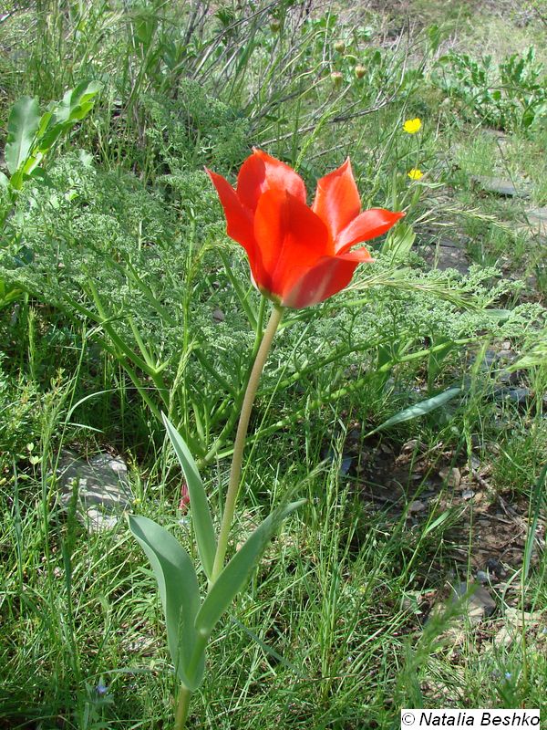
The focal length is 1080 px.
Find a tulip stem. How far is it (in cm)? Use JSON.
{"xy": [241, 439], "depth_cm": 48.5}
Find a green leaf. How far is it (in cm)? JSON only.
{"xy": [173, 597], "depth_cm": 49.0}
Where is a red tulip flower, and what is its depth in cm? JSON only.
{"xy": [298, 230], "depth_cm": 45.0}
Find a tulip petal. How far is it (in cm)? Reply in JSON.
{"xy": [287, 240], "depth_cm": 45.6}
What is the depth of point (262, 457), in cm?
73.3
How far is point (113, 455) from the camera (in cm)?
76.8
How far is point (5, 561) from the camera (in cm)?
63.4
